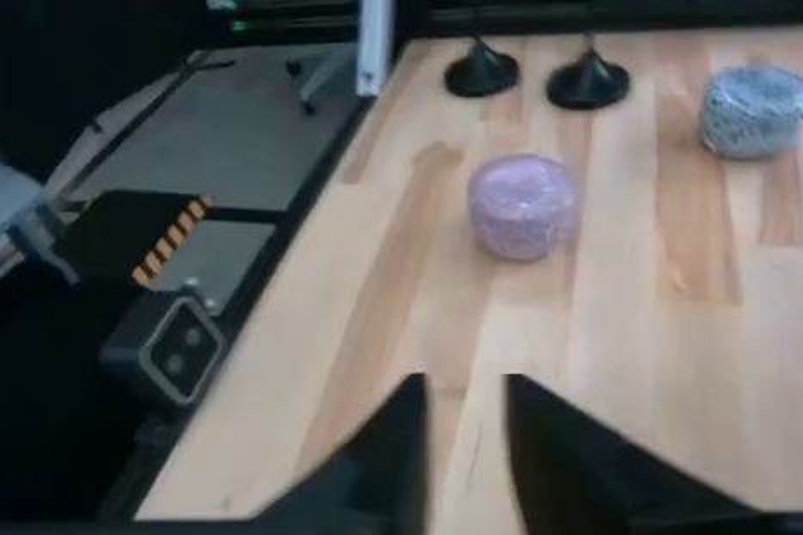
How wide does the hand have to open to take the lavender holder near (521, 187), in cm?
6.1 centimetres

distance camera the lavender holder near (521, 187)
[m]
0.320 metres

